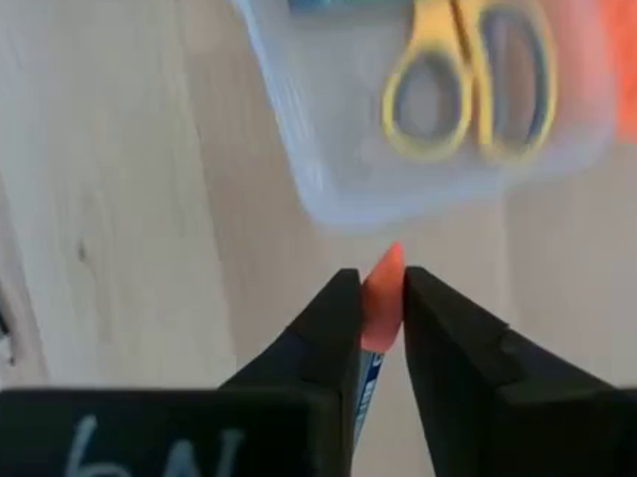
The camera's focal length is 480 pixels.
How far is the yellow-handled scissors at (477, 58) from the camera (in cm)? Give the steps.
Real span ~ 6.5 cm
Endpoints: (401, 58), (555, 58)
Span in pixels = 555 - 401 = 154 px
Depth = focal length * real span / span in pixels = 480 * 6.5 / 154 = 20.3 cm
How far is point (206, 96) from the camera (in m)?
0.218
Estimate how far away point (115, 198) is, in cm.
22.4
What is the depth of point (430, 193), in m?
0.226
